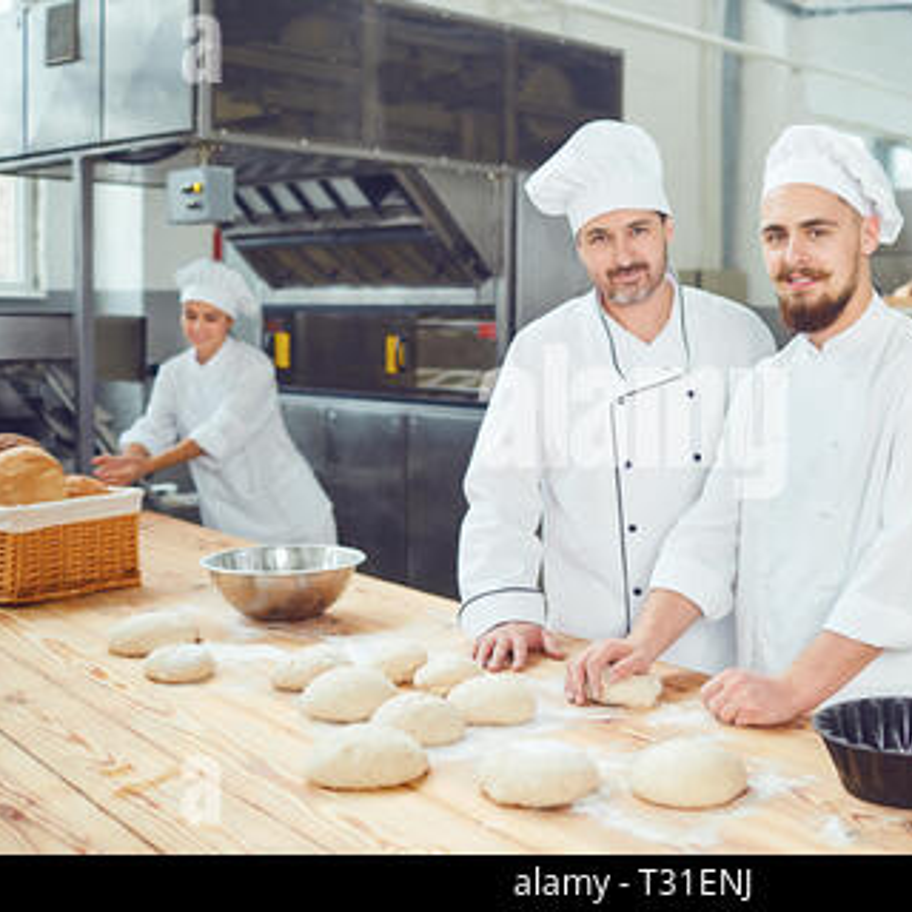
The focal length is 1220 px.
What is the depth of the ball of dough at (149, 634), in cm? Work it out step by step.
Endpoints: (107, 646), (197, 620)
True size ≈ 14.5 cm
Apparent size = √((197 − 107)² + (646 − 620)²) = 94 px
Depth = focal length × true size ÷ apparent size = 1220 × 14.5 ÷ 94 = 188.2 cm
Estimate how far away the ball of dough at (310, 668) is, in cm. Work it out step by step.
Endpoints: (273, 688), (335, 650)
True size ≈ 10.1 cm
Apparent size = √((335 − 273)² + (688 − 650)²) = 73 px
Depth = focal length × true size ÷ apparent size = 1220 × 10.1 ÷ 73 = 168.8 cm
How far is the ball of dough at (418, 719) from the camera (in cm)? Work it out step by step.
Endpoints: (385, 701), (463, 738)
True size ≈ 10.4 cm
Apparent size = √((463 − 385)² + (738 − 701)²) = 86 px
Depth = focal length × true size ÷ apparent size = 1220 × 10.4 ÷ 86 = 147.5 cm
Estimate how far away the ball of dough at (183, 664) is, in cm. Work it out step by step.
Endpoints: (143, 664), (216, 664)
True size ≈ 10.4 cm
Apparent size = 216 − 143 = 73 px
Depth = focal length × true size ÷ apparent size = 1220 × 10.4 ÷ 73 = 173.8 cm
